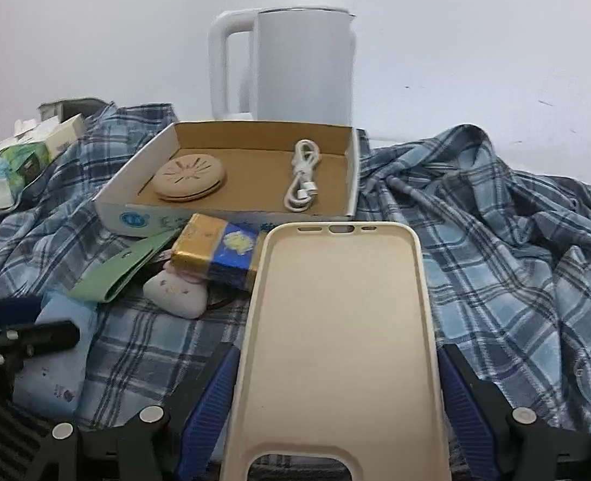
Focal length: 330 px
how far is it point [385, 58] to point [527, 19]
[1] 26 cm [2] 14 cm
[1] 26 cm

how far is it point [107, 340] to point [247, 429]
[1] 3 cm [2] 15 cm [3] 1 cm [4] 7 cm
[2] 15 cm

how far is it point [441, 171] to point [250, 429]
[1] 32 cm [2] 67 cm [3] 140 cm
[1] 32 cm

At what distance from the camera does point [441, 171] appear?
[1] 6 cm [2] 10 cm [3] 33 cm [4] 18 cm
[3] 33 cm

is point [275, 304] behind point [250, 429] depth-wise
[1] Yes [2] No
[1] Yes

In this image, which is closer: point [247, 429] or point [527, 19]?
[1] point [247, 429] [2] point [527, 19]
[1] point [247, 429]

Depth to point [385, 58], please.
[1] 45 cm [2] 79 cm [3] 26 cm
[1] 45 cm

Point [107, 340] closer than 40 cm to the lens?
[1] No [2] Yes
[2] Yes

